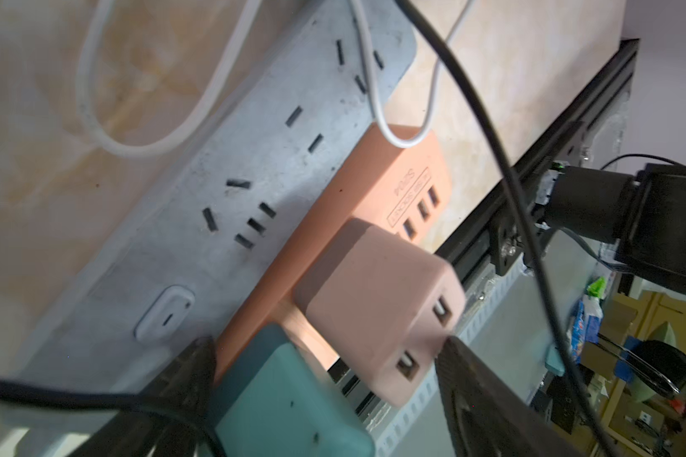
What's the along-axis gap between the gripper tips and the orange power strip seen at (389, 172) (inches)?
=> Around 2.1 inches
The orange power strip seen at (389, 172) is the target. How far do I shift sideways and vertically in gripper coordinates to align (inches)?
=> Right: 1.2 inches, up: 1.6 inches
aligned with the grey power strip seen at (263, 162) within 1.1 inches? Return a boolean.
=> False
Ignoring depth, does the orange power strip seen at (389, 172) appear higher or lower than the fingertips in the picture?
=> Higher
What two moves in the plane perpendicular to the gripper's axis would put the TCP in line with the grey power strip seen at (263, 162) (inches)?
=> Left: 0.7 inches, up: 2.2 inches
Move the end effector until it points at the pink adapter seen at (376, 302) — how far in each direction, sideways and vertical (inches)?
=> Right: 0.7 inches, up: 0.7 inches
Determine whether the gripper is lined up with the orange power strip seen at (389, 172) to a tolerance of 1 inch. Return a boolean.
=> False
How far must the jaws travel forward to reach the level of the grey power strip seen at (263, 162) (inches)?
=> Around 1.0 inches
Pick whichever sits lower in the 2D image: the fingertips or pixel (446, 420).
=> Pixel (446, 420)
